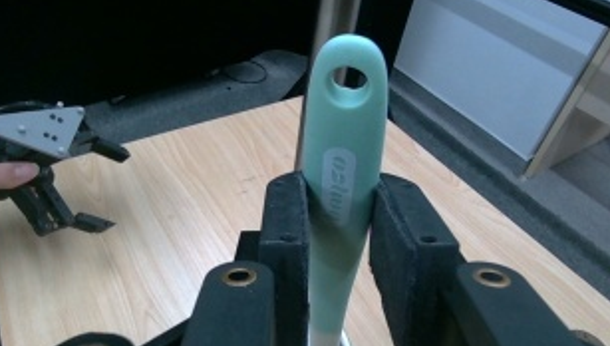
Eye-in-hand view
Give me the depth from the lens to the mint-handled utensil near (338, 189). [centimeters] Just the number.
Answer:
10.0
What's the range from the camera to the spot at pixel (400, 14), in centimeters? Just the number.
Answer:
173.5
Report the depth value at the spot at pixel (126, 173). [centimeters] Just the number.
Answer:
58.9
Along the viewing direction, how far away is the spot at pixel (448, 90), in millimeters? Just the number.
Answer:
1792
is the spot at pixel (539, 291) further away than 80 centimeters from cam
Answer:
nope
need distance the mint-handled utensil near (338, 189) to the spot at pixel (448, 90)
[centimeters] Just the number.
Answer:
182.2
